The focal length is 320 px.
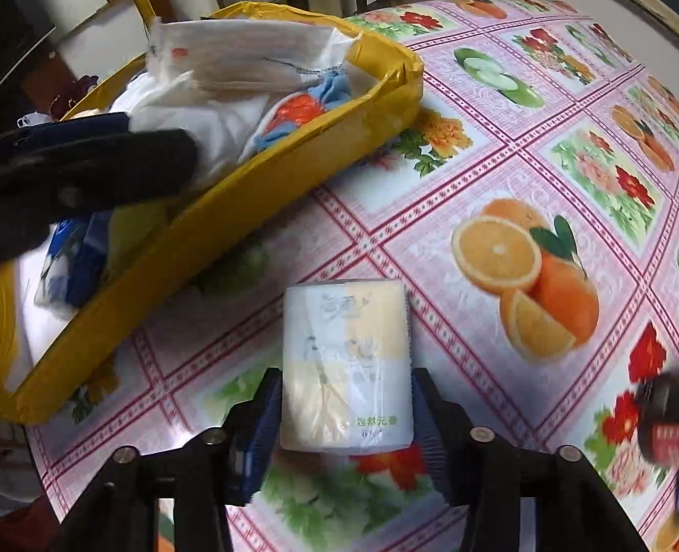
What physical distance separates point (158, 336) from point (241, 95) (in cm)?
13.1

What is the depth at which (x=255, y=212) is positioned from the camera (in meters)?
0.13

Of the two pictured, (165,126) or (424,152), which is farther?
(424,152)

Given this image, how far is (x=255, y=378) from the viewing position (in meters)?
0.13

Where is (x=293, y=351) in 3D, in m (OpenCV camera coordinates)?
(-0.017, 0.028, 0.114)

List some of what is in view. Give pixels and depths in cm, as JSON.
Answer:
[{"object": "yellow box", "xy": [284, 146], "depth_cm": 11.4}]

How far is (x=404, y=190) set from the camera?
16.1cm

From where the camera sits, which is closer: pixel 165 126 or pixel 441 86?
pixel 165 126

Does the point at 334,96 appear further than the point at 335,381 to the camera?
Yes

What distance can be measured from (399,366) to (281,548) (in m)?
0.10

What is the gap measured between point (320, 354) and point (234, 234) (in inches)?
2.61

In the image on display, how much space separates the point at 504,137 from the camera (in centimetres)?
17.2

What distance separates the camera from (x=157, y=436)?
119 millimetres

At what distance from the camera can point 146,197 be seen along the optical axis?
0.07m

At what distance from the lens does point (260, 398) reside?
93mm

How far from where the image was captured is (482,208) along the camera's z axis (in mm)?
153

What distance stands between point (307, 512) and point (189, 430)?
6.4 cm

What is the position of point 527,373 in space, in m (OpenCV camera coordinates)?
(0.084, 0.043, 0.119)
